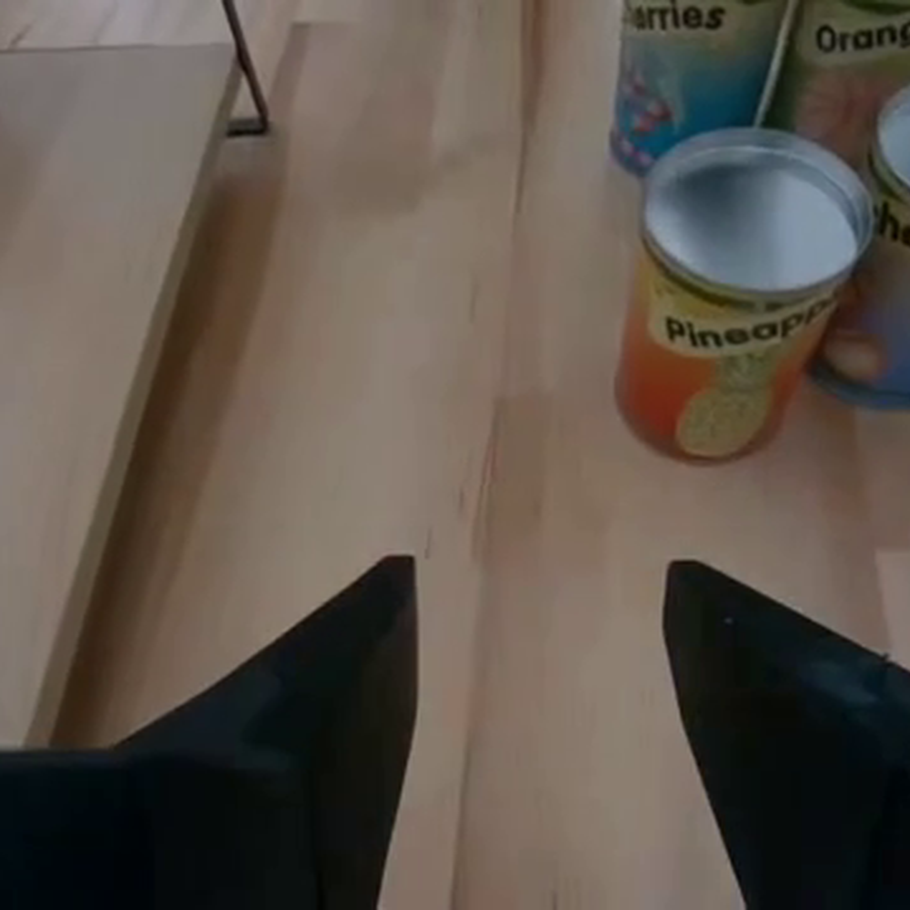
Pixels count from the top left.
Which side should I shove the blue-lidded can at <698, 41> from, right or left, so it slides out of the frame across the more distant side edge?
Right.

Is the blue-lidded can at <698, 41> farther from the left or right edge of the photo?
Left.

